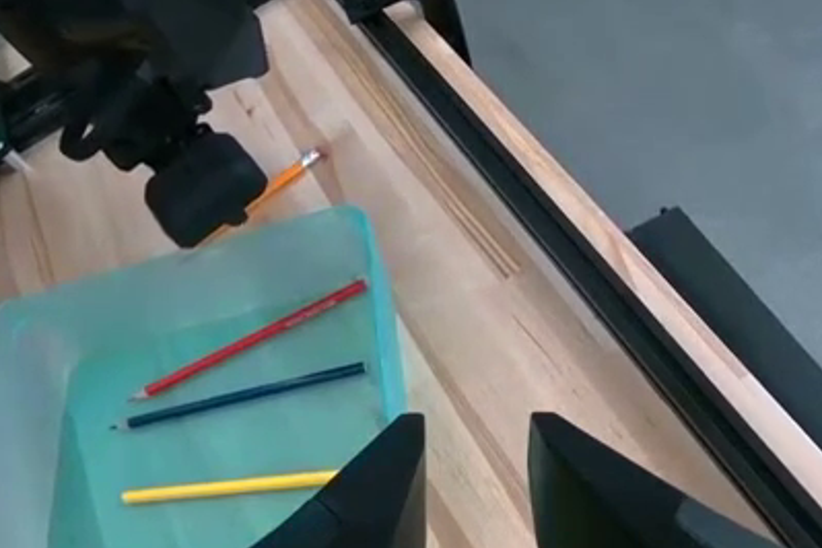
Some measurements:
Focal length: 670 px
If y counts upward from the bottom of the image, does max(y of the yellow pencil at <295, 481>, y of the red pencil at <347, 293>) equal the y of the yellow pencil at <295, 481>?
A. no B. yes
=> A.
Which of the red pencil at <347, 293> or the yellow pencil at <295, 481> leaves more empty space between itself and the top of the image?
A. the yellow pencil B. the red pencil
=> A.
